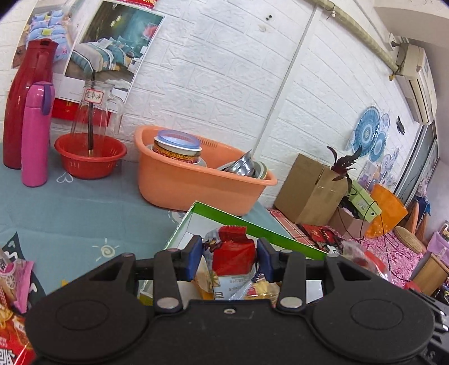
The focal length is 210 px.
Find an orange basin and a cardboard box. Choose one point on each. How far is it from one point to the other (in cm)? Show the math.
Orange basin: at (196, 180), depth ≈ 37.0 cm
Cardboard box: at (309, 191), depth ≈ 73.1 cm
Offset across the image ≈ 35.0 cm
Depth offset = 73.1 - 37.0 = 36.1 cm
Total distance = √(offset across the image² + depth offset²) = √(35.0² + 36.1²) = 50.3 cm
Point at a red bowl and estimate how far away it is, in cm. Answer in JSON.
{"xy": [93, 168], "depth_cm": 35.9}
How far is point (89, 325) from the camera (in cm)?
4.1
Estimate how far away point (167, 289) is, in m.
0.07
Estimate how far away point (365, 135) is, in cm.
93.5
